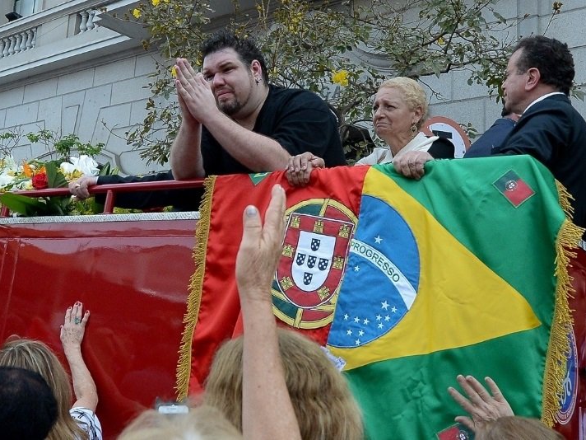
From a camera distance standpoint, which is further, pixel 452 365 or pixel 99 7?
pixel 99 7

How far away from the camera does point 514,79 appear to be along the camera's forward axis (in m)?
3.48

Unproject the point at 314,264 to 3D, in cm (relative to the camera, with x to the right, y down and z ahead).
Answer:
(9, 18, 296)

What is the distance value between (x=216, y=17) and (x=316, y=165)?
794 cm

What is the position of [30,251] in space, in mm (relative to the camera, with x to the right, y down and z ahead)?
(-1485, 180, 4134)

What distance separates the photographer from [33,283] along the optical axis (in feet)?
13.3

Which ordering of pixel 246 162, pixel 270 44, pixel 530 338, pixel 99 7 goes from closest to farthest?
pixel 530 338 < pixel 246 162 < pixel 270 44 < pixel 99 7

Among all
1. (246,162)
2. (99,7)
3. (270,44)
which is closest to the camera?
(246,162)

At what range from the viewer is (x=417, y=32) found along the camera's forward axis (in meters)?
8.19

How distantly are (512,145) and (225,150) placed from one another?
143cm

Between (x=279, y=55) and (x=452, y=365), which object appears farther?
(x=279, y=55)

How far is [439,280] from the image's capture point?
2735 millimetres

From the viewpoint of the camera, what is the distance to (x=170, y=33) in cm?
784

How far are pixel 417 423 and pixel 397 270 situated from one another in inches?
22.5

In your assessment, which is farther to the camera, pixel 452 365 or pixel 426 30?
pixel 426 30

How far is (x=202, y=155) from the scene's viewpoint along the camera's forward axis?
3.83 meters

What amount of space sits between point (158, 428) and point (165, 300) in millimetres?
2098

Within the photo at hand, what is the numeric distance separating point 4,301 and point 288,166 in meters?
2.05

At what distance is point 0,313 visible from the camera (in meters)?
4.18

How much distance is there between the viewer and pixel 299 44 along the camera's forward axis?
7.43 m

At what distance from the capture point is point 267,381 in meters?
1.61

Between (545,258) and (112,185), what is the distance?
226 centimetres

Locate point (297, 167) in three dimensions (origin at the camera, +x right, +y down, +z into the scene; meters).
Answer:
(0.02, -0.22, 3.13)
